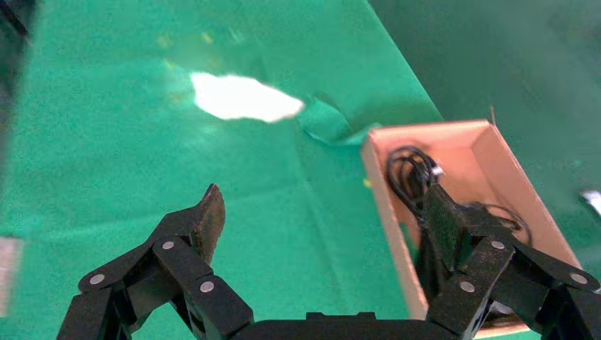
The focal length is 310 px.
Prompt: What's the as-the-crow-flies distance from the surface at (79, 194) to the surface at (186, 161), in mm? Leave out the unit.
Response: 115

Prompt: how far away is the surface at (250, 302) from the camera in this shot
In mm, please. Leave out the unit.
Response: 302

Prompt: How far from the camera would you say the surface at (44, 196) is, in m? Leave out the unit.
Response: 0.322

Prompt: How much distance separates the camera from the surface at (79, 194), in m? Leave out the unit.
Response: 0.329

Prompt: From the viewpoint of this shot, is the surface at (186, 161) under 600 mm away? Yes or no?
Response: yes

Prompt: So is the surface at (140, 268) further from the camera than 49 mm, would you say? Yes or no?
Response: yes

